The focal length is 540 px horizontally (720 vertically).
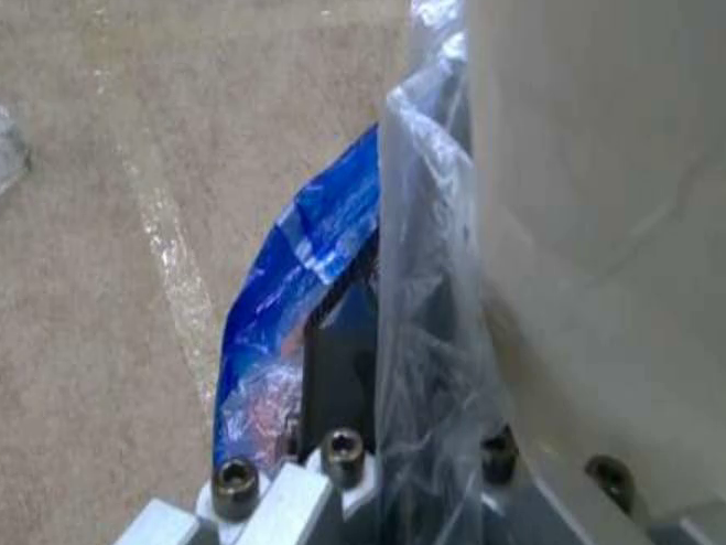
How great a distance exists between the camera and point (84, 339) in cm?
48.7

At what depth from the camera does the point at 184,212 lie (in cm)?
59.2

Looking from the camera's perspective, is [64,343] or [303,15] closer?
[64,343]

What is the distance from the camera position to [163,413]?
480 mm

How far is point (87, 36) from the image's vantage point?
671mm

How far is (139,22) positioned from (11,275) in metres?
0.332

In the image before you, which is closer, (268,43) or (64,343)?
(64,343)

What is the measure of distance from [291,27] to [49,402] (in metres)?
0.527

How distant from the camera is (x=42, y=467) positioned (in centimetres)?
42.5

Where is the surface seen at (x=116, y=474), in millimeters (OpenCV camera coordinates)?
(-210, 129, 441)

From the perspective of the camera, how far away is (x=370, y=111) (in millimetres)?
771

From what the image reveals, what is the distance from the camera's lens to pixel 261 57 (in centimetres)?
75.3

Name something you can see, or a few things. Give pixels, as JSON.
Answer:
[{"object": "liner", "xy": [434, 343]}]

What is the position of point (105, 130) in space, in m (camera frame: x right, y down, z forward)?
(-0.295, -0.122, 0.610)

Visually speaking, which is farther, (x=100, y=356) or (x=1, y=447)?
(x=100, y=356)

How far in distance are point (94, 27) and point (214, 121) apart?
0.185 meters

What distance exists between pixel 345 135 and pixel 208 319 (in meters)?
0.291

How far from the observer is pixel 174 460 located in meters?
0.463
